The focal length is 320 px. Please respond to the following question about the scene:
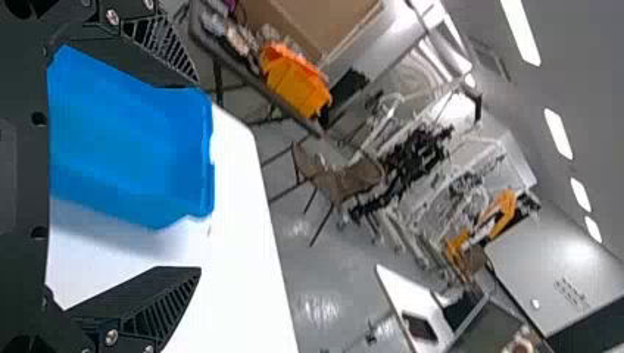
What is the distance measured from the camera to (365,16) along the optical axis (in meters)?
3.575

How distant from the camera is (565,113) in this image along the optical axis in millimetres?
4163

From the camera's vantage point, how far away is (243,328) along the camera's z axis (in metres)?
0.400

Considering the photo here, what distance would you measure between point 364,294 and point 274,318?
222.8 cm

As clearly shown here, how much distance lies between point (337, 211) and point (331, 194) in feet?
3.736

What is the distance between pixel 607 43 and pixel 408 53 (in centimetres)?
255.0

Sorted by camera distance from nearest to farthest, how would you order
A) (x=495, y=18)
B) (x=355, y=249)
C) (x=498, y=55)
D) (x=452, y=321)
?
1. (x=452, y=321)
2. (x=355, y=249)
3. (x=495, y=18)
4. (x=498, y=55)

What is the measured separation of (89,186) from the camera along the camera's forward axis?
316 millimetres

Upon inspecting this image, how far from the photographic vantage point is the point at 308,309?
187.1 cm

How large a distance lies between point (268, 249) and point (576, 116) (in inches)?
193.35

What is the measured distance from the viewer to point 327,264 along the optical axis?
241.4cm

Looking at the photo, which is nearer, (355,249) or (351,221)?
(355,249)

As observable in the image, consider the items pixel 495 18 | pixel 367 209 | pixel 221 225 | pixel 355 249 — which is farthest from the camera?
pixel 495 18

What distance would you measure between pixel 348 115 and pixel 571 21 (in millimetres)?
3055

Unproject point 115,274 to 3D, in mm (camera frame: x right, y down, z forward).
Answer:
(-206, 102, 325)

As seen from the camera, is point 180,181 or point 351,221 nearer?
point 180,181

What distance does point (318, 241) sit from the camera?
255.0cm

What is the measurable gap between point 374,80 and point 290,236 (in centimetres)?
356.4

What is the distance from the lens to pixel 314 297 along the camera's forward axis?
199.6 centimetres

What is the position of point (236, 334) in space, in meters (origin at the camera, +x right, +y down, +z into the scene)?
(-0.097, 0.193, 0.385)

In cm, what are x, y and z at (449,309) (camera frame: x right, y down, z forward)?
(50.7, 51.3, 120.9)

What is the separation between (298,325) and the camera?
5.634ft
